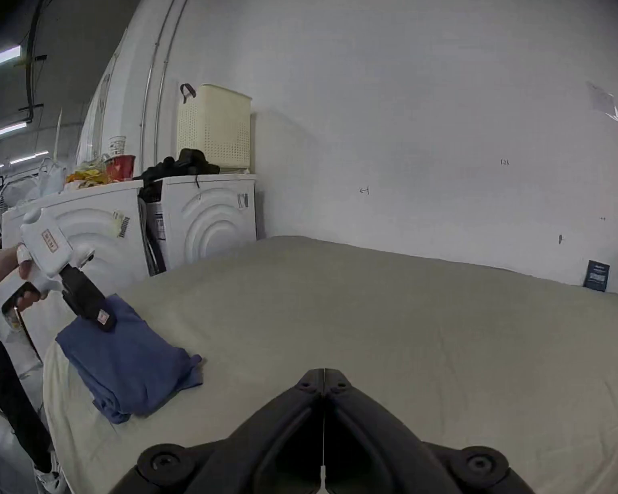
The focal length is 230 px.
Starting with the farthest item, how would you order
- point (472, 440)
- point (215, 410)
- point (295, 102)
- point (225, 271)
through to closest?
point (295, 102) → point (225, 271) → point (215, 410) → point (472, 440)

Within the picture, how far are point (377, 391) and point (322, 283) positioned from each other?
0.376 metres

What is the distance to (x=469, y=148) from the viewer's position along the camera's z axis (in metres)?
0.772

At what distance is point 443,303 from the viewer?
18.65 inches

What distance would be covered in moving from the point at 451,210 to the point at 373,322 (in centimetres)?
74.1

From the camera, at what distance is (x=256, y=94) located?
1280 millimetres

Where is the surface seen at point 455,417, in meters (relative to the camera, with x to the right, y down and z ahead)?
(0.176, 0.204, 0.185)

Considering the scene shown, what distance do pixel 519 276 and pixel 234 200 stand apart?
1.356 m

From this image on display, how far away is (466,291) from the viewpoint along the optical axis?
536 mm

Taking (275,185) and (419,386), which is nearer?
(419,386)

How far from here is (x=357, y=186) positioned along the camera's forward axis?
1.078 m

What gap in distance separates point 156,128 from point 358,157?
1518 mm

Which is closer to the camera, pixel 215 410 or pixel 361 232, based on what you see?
pixel 215 410

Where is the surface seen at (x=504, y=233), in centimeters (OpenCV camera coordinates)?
(83.7, -8.4, 74.9)

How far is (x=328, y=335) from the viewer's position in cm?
38.0

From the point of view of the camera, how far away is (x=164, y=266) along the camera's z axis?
0.861 m

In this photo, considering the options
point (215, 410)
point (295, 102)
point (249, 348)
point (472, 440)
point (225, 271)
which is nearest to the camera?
point (472, 440)

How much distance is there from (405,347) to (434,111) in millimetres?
1003

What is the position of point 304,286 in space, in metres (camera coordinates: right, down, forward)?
(-0.012, 0.103, 0.593)

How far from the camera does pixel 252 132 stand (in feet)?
4.419

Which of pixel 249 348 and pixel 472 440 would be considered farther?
pixel 249 348

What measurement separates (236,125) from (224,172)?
28.8cm

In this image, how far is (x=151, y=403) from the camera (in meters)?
0.207
